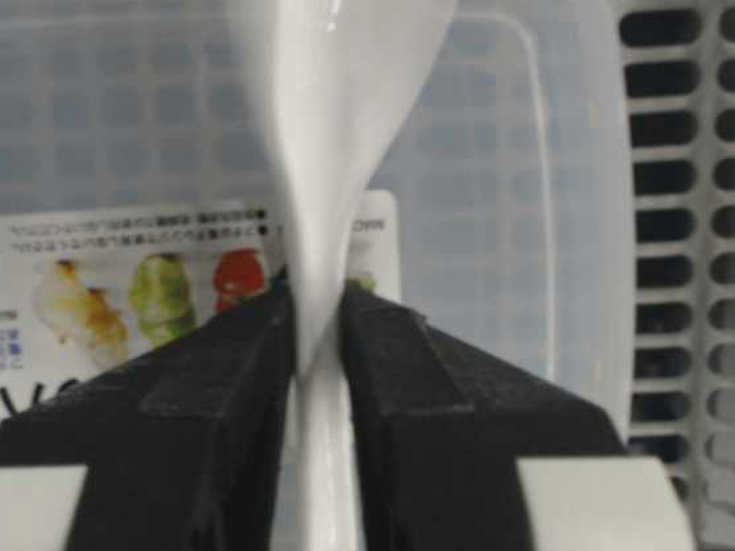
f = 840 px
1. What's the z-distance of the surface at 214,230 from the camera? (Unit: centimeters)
About 16.7cm
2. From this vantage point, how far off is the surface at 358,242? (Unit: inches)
About 6.7in
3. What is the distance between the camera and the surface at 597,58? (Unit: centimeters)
About 16.9cm
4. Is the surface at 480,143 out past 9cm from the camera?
Yes
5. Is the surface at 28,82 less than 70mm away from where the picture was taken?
No
